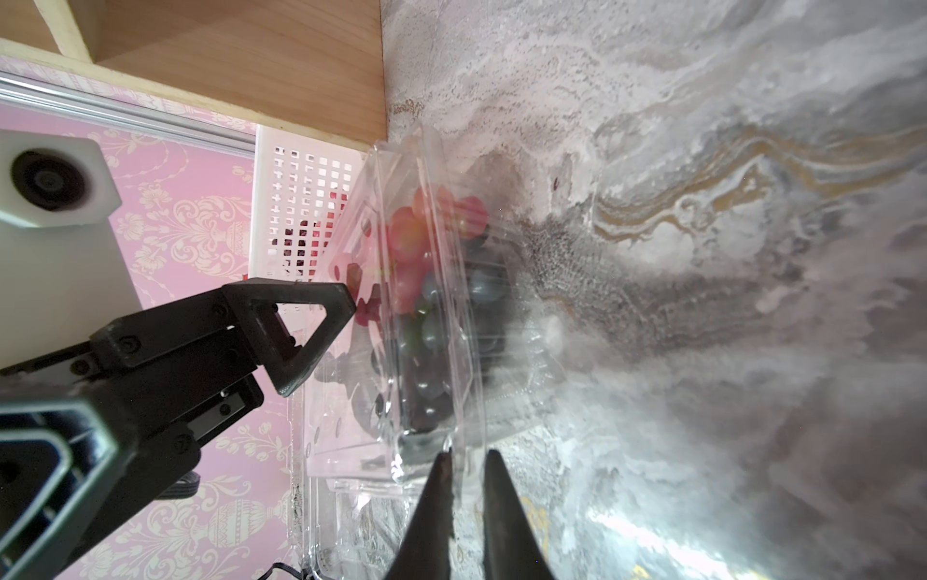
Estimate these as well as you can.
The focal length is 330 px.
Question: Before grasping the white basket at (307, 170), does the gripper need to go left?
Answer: Yes.

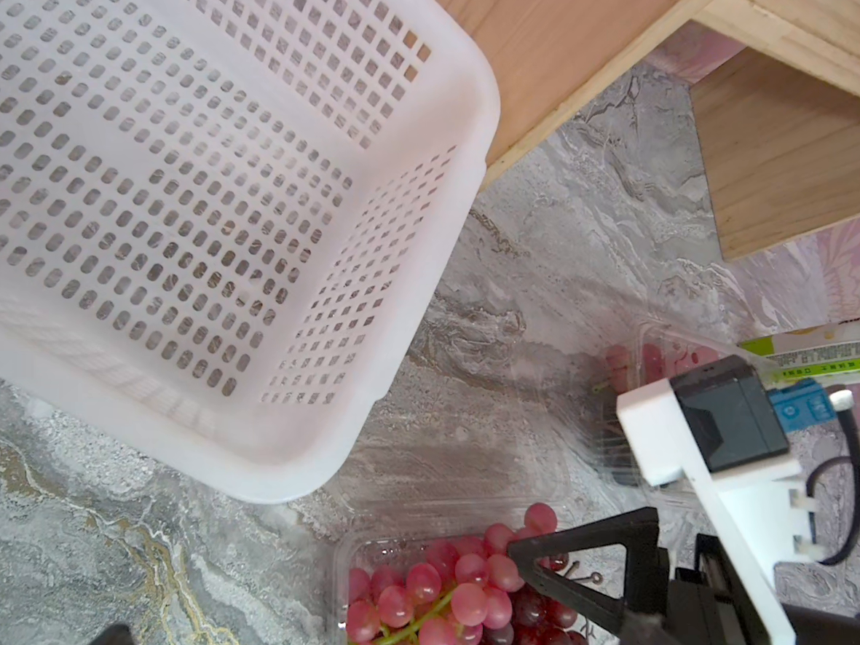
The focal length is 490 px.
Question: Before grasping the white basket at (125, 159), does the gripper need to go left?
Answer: Yes.

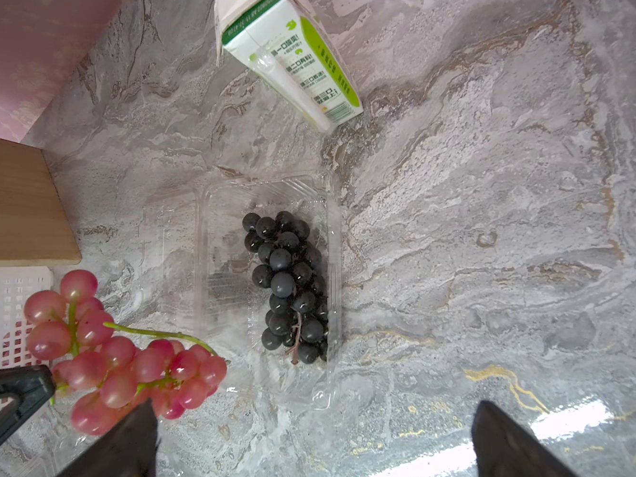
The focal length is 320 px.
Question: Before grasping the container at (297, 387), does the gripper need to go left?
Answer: Yes.

